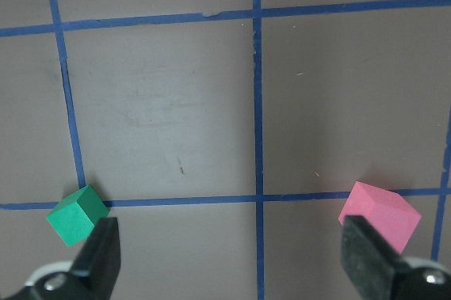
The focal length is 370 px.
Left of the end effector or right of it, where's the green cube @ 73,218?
Left
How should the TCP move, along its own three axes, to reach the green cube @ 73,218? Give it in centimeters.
Left by 17.8 centimeters, down by 12.7 centimeters, forward by 27.4 centimeters
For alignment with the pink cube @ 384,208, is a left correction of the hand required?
No
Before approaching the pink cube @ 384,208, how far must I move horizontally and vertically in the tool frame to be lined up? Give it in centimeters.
Right by 19.2 centimeters, down by 10.3 centimeters
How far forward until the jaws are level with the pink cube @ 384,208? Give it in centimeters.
25.7 centimeters
